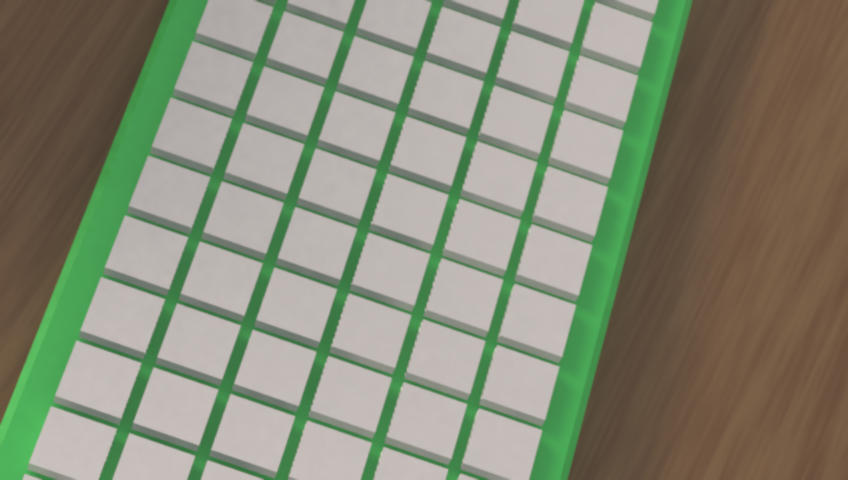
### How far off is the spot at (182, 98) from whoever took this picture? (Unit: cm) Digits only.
76.5

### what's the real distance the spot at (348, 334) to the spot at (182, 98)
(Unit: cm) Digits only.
7.8

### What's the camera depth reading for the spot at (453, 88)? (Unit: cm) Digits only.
78.3

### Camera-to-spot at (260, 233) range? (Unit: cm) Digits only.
74.5

